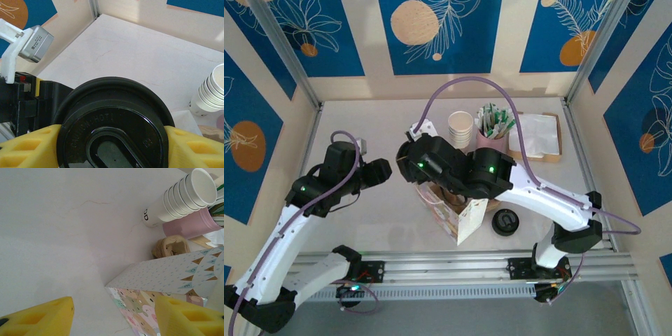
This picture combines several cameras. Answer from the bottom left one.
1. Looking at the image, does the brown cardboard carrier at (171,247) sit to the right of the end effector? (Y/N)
Y.
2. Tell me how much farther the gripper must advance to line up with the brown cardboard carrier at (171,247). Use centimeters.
Approx. 33.6 centimeters.
